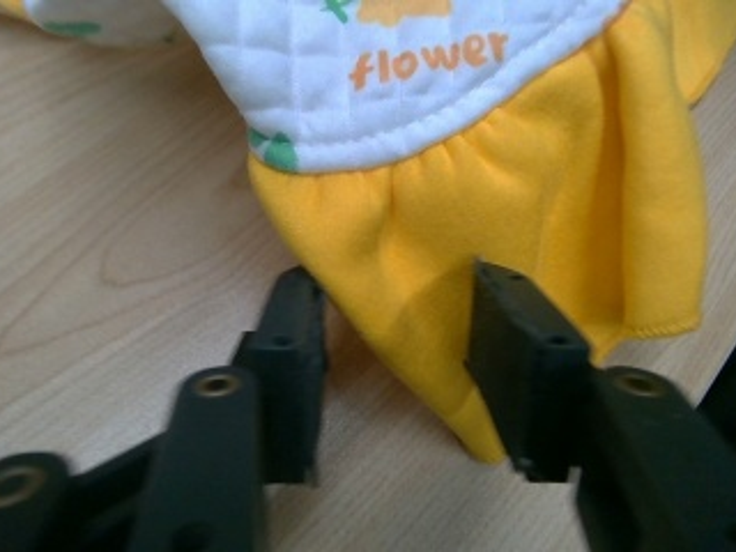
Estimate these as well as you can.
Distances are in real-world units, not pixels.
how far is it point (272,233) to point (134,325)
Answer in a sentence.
It's about 4.2 cm.
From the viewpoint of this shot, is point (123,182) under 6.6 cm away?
No.
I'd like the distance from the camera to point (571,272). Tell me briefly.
Around 12.0 cm.
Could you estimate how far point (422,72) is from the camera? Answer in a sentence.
Point (422,72) sits about 10.1 cm away.
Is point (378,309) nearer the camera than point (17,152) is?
Yes.
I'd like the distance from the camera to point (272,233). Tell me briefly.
About 13.7 cm from the camera.
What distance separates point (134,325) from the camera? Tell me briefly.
Depth: 12.0 cm.
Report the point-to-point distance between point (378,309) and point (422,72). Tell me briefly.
4.8 cm
